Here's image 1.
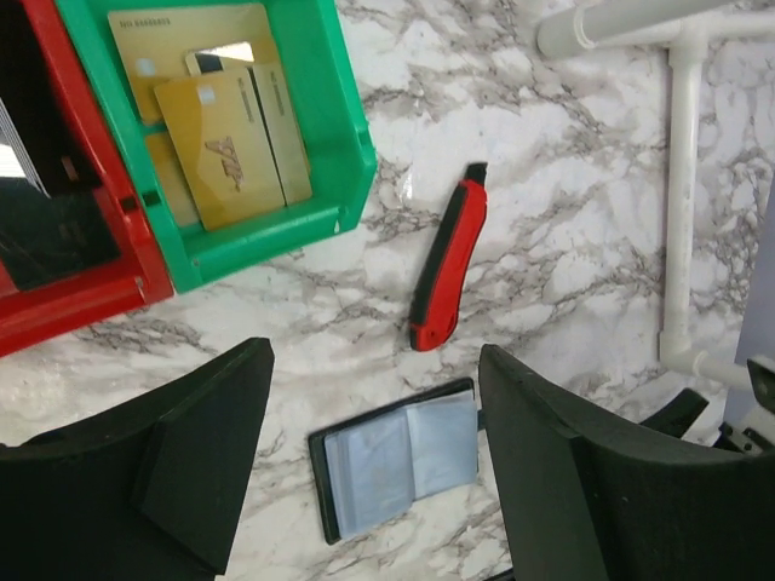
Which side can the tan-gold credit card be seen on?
left

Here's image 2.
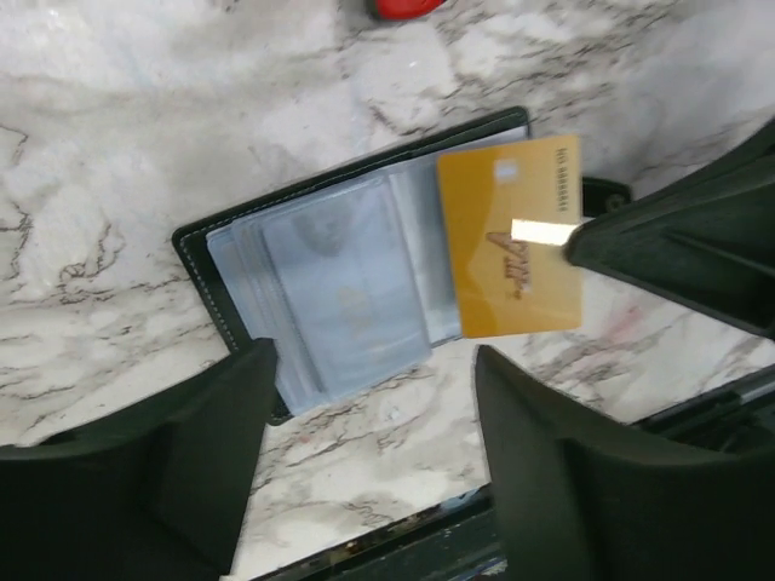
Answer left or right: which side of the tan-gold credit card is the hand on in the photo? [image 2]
left

